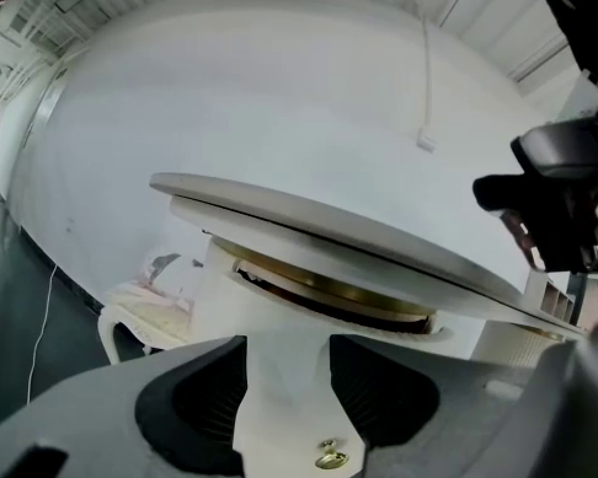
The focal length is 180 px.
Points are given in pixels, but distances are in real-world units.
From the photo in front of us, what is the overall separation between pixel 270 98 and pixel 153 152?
574 millimetres

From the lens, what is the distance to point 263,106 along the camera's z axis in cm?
68.3

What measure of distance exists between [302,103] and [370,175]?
0.412m

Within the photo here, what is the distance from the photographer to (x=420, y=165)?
2.254ft

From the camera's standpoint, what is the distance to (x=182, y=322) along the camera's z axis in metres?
0.433

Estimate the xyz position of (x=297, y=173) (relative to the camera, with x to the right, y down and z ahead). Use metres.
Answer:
(-0.006, -0.244, 0.674)

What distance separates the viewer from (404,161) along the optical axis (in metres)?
0.685

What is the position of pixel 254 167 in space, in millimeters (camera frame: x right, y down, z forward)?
(-169, -273, 673)

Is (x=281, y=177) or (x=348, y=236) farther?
(x=281, y=177)

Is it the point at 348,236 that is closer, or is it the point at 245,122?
the point at 348,236

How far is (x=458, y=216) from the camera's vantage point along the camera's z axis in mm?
685

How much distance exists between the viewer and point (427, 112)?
700mm

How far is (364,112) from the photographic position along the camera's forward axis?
0.690 meters

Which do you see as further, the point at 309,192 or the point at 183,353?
the point at 309,192

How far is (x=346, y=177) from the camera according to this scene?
677 millimetres

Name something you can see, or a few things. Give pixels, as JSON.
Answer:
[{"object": "brass knob", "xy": [331, 458]}, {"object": "drawer", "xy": [289, 422]}]

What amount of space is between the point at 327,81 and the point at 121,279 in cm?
131.2

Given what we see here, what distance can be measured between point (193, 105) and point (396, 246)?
1014 millimetres
